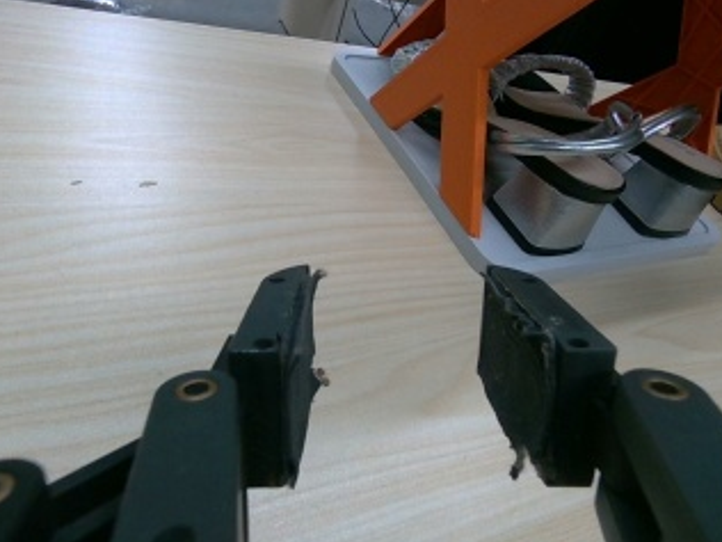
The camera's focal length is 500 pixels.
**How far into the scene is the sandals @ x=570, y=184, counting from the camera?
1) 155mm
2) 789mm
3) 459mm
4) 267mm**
4) 267mm

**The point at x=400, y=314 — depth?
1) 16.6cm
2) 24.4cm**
2) 24.4cm

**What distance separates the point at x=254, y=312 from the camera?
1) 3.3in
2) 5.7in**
1) 3.3in

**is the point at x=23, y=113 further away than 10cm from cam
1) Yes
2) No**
1) Yes

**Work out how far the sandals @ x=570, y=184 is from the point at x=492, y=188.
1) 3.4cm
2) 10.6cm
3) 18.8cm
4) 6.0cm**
4) 6.0cm

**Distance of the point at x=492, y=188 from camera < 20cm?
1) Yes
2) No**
2) No

